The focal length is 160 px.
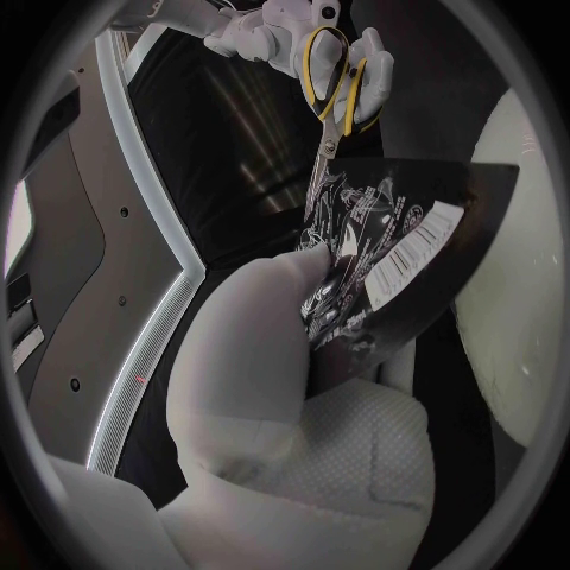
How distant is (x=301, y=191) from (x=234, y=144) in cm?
54.9

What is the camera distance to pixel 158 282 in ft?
3.67

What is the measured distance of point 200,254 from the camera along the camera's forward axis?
140.3cm

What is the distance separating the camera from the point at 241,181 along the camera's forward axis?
106.9cm

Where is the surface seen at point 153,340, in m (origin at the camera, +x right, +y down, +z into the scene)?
(-1.099, 0.370, 1.034)

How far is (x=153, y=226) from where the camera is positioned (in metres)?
1.03

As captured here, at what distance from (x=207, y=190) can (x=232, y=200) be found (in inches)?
8.47

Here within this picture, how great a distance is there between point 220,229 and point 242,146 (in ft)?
1.90

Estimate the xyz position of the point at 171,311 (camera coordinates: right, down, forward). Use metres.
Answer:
(-1.030, 0.196, 1.218)

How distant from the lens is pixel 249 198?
1139 millimetres

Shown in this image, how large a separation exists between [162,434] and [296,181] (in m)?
1.57

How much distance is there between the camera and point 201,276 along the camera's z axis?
1.45 m

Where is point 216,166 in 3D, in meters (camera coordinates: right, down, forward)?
(-0.518, -0.698, 1.010)

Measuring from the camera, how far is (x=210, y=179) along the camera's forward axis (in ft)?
3.46

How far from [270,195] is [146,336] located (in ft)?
4.38

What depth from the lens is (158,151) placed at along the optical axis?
887mm

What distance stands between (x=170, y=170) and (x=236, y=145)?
59.4 cm

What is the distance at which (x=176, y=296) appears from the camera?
1.27 meters

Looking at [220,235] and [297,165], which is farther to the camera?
[220,235]
